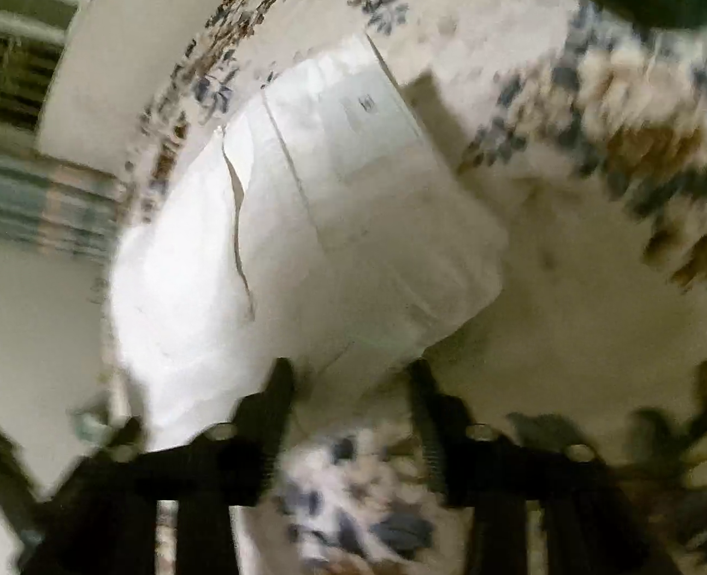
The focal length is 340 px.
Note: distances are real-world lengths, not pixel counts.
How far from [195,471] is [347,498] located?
138 millimetres

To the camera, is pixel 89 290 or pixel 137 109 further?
pixel 89 290

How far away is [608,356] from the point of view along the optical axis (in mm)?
104

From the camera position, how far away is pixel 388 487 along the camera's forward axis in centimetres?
15.5

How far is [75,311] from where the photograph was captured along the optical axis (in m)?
1.591

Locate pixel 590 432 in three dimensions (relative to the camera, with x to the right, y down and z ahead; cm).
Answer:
(9.6, 5.8, 10.3)

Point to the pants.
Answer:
(330, 216)

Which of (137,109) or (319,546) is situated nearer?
(319,546)

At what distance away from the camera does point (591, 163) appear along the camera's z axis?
11.4 centimetres

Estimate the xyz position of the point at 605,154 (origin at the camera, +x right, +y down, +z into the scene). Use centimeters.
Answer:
(11.0, -5.8, 11.0)

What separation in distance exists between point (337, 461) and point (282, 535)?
0.088m

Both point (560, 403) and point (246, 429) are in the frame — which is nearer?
point (246, 429)

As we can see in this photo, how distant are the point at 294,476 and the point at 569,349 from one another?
181 mm

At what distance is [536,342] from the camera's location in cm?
12.4

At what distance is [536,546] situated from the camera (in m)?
0.103

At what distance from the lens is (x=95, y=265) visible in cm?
181.4

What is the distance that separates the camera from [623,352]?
3.93 inches
